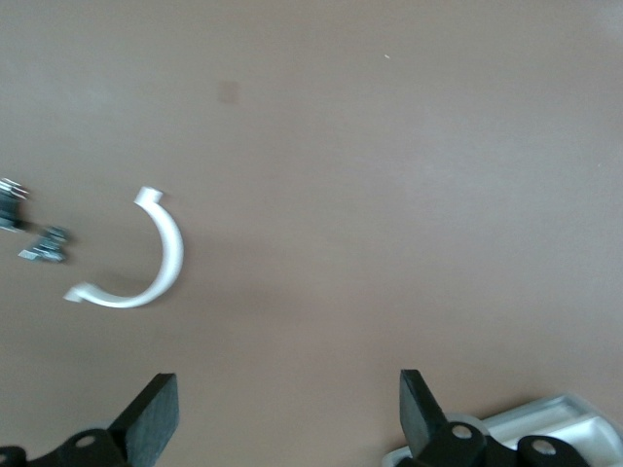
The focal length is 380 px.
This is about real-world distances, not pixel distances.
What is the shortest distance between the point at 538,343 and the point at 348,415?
29.6cm

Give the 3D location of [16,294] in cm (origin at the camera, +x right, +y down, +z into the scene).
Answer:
(-43.6, 8.3, 54.6)

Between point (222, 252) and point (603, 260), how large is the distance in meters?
0.533

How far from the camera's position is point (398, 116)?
1.655ft

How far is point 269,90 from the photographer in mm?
503

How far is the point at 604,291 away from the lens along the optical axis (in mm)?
527

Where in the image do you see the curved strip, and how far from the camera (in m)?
(172, 261), 0.525 m

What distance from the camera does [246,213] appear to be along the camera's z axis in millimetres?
525

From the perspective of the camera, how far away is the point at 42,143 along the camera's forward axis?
518 mm

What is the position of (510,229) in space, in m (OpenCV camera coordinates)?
(0.271, -0.012, 0.520)

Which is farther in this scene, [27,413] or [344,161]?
[27,413]

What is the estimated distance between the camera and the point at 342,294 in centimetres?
53.6

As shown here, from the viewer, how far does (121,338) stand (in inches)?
21.70

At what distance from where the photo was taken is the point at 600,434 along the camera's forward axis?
46.8cm

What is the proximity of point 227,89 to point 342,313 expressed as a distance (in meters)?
0.346

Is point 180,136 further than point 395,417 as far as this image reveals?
No

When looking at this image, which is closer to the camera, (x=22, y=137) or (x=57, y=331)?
(x=22, y=137)

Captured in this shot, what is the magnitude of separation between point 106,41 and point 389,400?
63.8 cm
